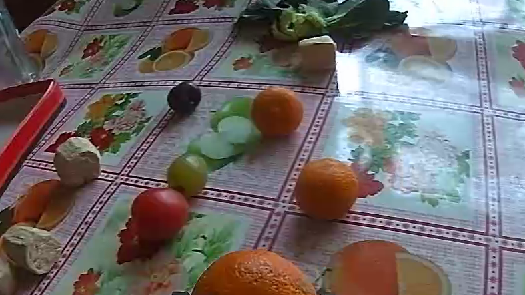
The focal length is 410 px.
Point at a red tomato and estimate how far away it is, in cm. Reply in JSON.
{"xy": [160, 210], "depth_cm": 22.4}
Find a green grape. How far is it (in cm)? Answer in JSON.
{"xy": [186, 174], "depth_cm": 25.0}
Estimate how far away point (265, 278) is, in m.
0.11
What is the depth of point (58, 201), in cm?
28.6
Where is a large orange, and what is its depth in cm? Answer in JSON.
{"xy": [275, 107], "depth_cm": 27.0}
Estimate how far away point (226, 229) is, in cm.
23.7
